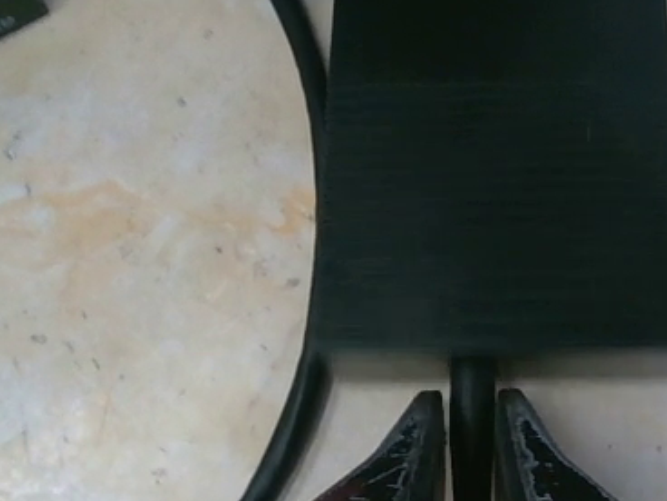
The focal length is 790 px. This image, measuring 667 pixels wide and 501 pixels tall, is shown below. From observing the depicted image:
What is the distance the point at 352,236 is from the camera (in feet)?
0.478

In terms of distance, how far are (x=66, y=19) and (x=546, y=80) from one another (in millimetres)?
123

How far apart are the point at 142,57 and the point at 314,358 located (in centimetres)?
8.7

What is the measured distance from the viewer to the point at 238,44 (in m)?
0.195

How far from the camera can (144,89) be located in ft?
0.645

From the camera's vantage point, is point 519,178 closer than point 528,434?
No

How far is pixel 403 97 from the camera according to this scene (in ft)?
0.499

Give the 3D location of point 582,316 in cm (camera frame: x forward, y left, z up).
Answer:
(12.9, -4.3, -1.1)

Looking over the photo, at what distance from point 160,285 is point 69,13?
0.076 m

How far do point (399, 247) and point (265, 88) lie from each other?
6.5 cm

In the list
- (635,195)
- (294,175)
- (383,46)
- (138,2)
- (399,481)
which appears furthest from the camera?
(138,2)

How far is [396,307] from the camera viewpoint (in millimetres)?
140

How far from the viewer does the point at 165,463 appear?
0.166 m

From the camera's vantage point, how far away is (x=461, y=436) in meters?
0.137

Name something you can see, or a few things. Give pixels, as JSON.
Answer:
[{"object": "thin cord", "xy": [468, 392]}]

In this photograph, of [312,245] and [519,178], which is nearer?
[519,178]

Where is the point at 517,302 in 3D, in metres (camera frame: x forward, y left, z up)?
(0.134, -0.032, -0.009)

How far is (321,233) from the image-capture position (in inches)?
5.82
